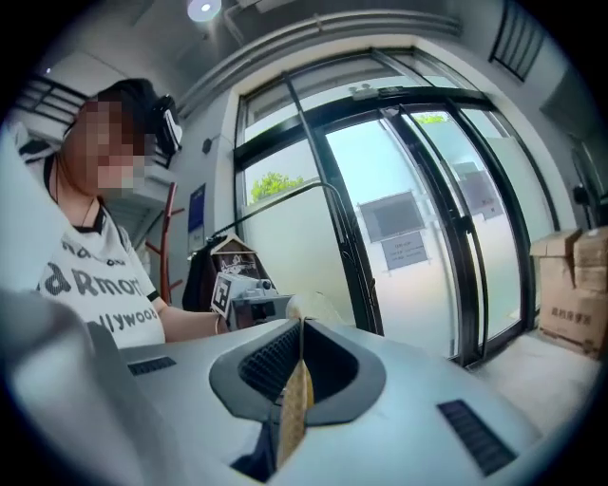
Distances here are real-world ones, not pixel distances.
Operator: How far apart, point to point, are point (205, 252) and point (340, 220)?
Robot: Around 89.8 centimetres
Operator: Estimate the camera's range to point (340, 220).
Robot: Around 100.3 centimetres
Operator: Can you estimate how far point (307, 229) is from point (249, 250)?
Robot: Around 49.4 centimetres
Operator: Not the pixel distance, the real one: how far is point (208, 177) from point (230, 215)?
Robot: Around 50.6 centimetres
Operator: What's the depth to point (189, 151)?
Robot: Around 162.1 centimetres
Operator: Which sits further from the lens, point (249, 250) or point (230, 215)?
Robot: Point (230, 215)
Operator: quick check: point (208, 177) or point (205, 252) closer to cam?
Robot: Point (205, 252)
